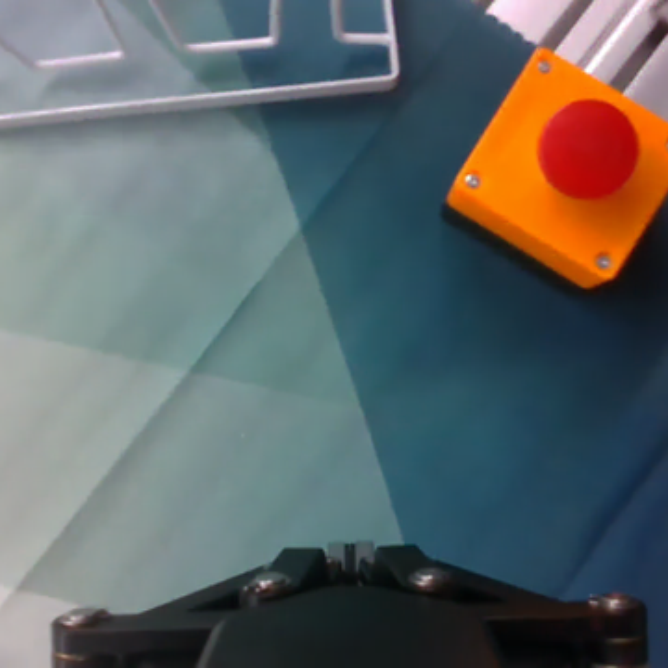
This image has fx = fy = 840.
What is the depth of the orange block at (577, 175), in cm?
35.3
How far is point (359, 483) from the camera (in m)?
0.409
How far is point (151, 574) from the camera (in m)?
0.404
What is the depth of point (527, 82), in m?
0.359
